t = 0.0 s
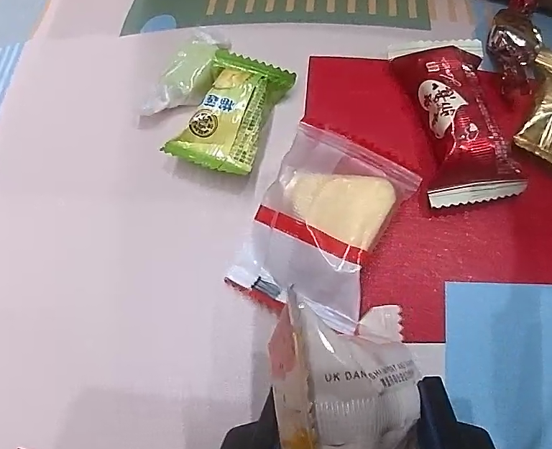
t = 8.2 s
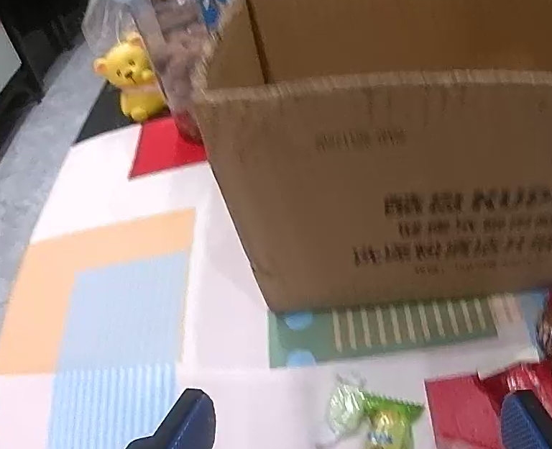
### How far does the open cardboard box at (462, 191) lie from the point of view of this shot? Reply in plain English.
The z-distance from the camera to the open cardboard box at (462, 191) is 173 millimetres.

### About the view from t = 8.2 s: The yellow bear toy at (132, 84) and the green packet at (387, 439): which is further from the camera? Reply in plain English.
Between the yellow bear toy at (132, 84) and the green packet at (387, 439), the greater distance from the camera belongs to the yellow bear toy.

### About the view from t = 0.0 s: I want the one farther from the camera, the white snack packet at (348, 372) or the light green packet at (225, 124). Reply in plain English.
Comparing the light green packet at (225, 124) and the white snack packet at (348, 372), the more distant object is the light green packet.

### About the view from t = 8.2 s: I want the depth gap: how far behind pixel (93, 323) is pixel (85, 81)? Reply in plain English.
Relative to the camera, pixel (85, 81) is deeper than pixel (93, 323) by 1278 millimetres.

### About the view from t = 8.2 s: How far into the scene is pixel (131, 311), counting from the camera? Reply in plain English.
The depth of pixel (131, 311) is 297 millimetres.

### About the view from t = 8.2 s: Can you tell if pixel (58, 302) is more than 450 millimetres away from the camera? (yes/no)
no

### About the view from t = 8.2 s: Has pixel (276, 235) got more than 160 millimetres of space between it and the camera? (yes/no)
yes

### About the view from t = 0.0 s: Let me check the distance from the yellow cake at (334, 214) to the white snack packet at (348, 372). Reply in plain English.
The distance of the yellow cake at (334, 214) from the white snack packet at (348, 372) is about 56 millimetres.

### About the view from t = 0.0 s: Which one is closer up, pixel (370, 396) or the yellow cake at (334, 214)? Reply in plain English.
Between pixel (370, 396) and the yellow cake at (334, 214), the one closer to the camera is pixel (370, 396).

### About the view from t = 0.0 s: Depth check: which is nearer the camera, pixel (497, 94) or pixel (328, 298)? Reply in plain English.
Comparing pixel (497, 94) with pixel (328, 298), the nearer to the camera is pixel (328, 298).

